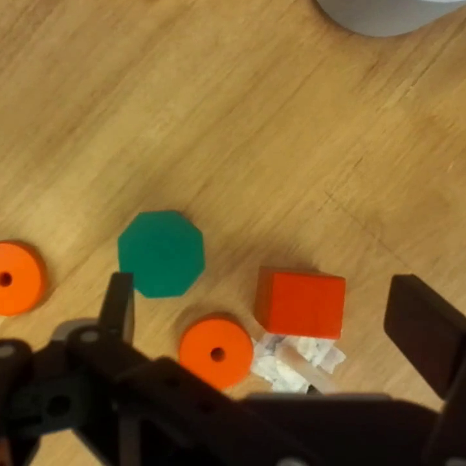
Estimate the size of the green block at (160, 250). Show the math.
True size ≈ 3.7 cm
Edge pixels: (158, 211), (164, 297)
Apparent size = √((164 − 158)² + (297 − 211)²) = 86 px
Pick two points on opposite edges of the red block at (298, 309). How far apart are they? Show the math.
True size ≈ 2.8 cm
Edge pixels: (296, 335), (303, 272)
Apparent size = √((303 − 296)² + (335 − 272)²) = 63 px
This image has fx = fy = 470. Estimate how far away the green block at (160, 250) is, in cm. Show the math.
Distance from the camera = focal length × true size ÷ apparent size = 470 × 3.7 ÷ 86 = 20.2 cm
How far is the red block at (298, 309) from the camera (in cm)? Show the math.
Distance from the camera = focal length × true size ÷ apparent size = 470 × 2.8 ÷ 63 = 20.9 cm
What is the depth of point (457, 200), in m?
0.24
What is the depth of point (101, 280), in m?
0.24
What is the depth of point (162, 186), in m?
0.24
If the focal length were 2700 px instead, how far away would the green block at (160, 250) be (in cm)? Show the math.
Distance from the camera = focal length × true size ÷ apparent size = 2700 × 3.7 ÷ 86 = 116.2 cm
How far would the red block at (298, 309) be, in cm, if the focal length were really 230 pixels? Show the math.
Distance from the camera = focal length × true size ÷ apparent size = 230 × 2.8 ÷ 63 = 10.2 cm
